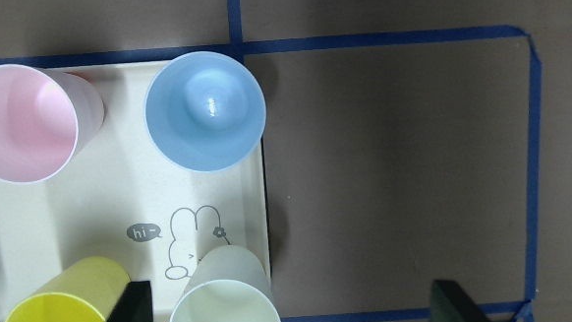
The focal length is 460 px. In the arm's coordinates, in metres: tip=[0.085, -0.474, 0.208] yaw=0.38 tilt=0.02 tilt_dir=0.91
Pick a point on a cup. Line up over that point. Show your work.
Cup: at (225, 318)
Going straight down, the gripper lands at: (272, 167)
Error right in the image: about -0.042 m
Error up in the image: about -0.122 m
Image right, in the arm's axes = (cos(yaw), sin(yaw)) = (cos(0.38), sin(0.38)) = (0.929, 0.371)
Image up, in the arm's axes = (-sin(yaw), cos(yaw)) = (-0.371, 0.929)
Move = error right * image right + error up * image up = -0.042 * (0.929, 0.371) + (-0.122) * (-0.371, 0.929) = (0.006, -0.129) m
New position = tip + move = (0.085, -0.474) + (0.006, -0.129) = (0.091, -0.603) m
Distance to move = sqrt(0.006^2 + (-0.129)^2) = 0.129 m
Lined up already (within 0.02 m)? 0.129 >= 0.02, so no
